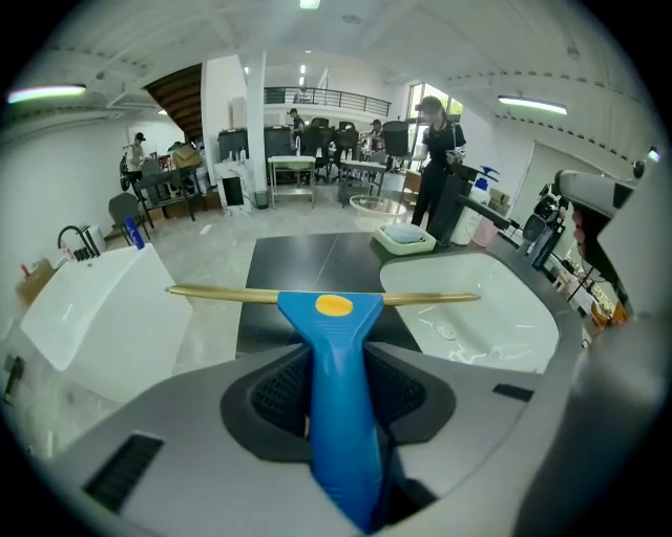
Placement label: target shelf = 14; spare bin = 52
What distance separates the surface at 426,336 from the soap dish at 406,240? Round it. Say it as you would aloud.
Twenty centimetres.
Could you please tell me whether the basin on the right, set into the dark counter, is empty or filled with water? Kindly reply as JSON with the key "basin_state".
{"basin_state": "empty"}
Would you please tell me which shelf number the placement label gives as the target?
The label gives the target shelf as 14.
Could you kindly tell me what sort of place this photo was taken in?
It was taken indoors, in a large, bright room with white walls that looks like a workshop or office space.
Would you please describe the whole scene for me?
A blue-handled tool with a long, thin gold-coloured bar is in the foreground, in front of a dark counter with a white basin set into it. Beyond it is a bright, white-walled room with desks, chairs and several people. Another white basin stands on the left, and bottles and a small tray sit near the basin on the right.
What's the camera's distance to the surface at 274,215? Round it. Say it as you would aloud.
Two hundred forty-three centimetres.
